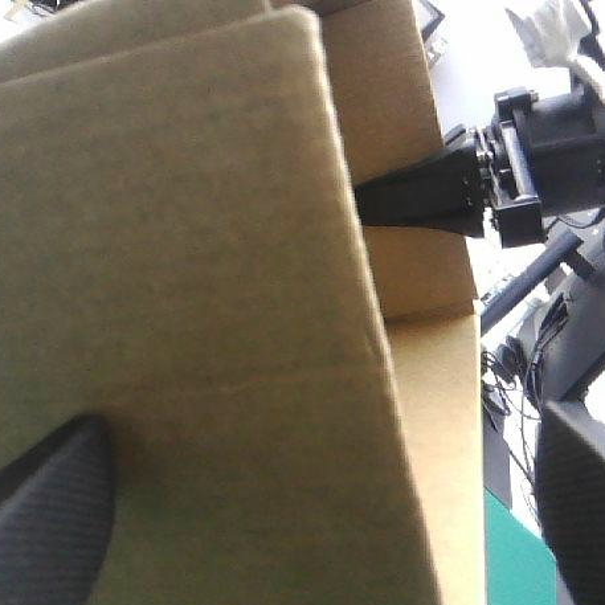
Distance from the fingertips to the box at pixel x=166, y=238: 4.9 centimeters.
